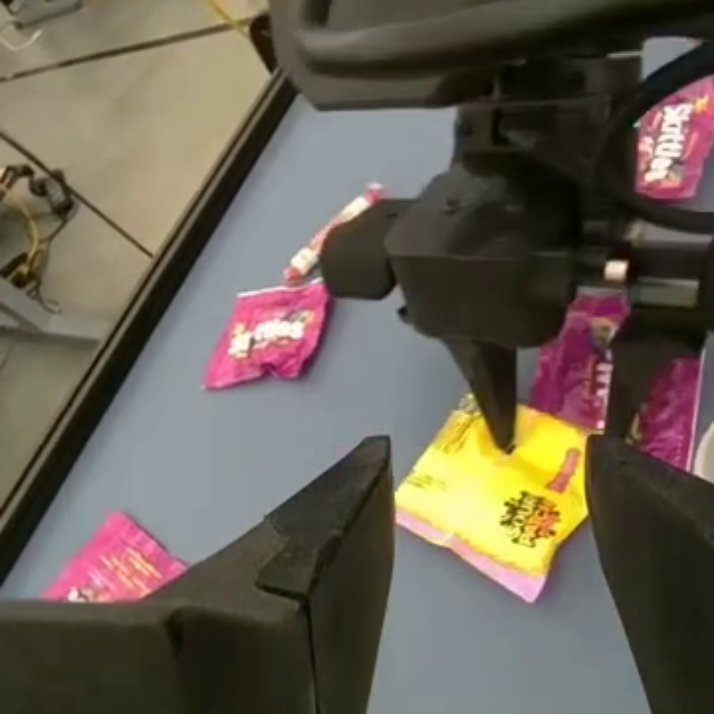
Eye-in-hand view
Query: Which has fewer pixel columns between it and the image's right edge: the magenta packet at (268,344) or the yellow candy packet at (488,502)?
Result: the yellow candy packet
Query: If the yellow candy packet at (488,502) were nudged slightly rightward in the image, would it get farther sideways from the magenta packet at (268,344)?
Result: yes
